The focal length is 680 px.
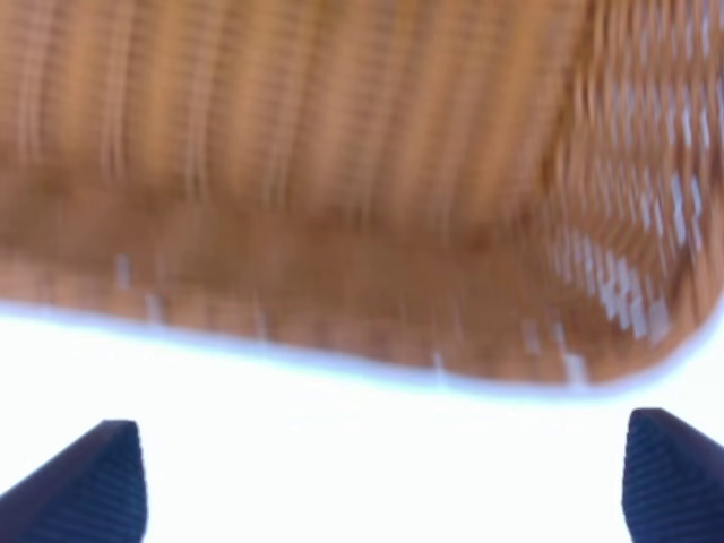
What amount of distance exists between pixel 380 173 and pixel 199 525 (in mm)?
139

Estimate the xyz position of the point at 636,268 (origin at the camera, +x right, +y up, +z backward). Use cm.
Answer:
(7.8, 0.2, -19.5)

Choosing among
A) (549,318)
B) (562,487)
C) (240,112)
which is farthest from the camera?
(562,487)

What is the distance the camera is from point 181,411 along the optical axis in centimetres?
23.6

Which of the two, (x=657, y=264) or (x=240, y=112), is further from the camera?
(x=240, y=112)

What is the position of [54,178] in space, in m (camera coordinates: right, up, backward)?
(-0.098, 0.031, -0.220)

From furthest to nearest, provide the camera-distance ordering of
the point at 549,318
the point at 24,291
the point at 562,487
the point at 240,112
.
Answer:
the point at 562,487 → the point at 240,112 → the point at 549,318 → the point at 24,291

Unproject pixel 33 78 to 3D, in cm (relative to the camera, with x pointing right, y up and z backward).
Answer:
(-10.2, 6.2, -21.5)

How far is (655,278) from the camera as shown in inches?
7.47

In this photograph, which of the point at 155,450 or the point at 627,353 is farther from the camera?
the point at 155,450

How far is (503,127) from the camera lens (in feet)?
0.752

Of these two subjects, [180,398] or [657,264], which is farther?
[180,398]

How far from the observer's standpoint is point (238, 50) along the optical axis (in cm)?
21.9

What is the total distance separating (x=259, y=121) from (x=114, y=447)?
139 millimetres

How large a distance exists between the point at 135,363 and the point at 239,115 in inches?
3.56

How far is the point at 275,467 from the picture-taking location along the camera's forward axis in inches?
9.53

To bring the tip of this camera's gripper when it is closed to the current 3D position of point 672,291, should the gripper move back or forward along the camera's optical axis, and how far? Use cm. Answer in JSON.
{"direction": "forward", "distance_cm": 6.6}

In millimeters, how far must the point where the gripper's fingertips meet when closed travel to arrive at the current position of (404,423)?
126

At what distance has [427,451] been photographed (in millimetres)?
245

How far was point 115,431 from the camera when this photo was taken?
11.0 cm

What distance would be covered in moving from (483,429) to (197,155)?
5.40 inches

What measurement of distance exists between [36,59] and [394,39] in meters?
0.113

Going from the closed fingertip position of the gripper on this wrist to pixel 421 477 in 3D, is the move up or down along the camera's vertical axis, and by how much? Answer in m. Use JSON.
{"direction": "down", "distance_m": 0.042}

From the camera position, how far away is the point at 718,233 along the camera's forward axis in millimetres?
179

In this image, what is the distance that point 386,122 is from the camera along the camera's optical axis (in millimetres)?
226

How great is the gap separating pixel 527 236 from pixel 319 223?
0.071 meters

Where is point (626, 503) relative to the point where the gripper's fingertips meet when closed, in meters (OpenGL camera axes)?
(0.042, -0.009, 0.000)
